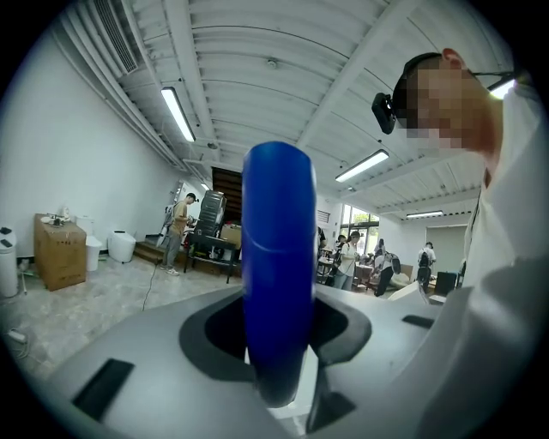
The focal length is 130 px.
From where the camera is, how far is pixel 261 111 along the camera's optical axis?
1615 mm

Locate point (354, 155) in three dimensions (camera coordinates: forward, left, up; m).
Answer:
(2.063, -1.524, 1.210)

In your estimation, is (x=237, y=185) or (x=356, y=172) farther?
(x=237, y=185)

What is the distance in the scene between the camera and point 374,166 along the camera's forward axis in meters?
2.144

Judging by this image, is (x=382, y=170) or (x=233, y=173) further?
(x=233, y=173)

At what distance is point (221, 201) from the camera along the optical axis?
10.687ft

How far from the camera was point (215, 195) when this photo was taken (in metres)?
3.221

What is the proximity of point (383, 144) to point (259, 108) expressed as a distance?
201.1cm

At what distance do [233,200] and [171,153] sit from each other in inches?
93.26

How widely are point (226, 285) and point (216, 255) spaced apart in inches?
34.13

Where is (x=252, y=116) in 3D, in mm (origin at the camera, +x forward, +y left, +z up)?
(1718, 335, 1645)

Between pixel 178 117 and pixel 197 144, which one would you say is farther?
pixel 197 144

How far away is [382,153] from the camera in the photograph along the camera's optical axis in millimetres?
1384

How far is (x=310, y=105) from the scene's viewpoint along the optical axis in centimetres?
135.9

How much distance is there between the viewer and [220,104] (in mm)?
1501

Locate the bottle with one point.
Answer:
[279, 249]

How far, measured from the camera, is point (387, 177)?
2097 millimetres

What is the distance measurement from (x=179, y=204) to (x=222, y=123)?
167.1 centimetres
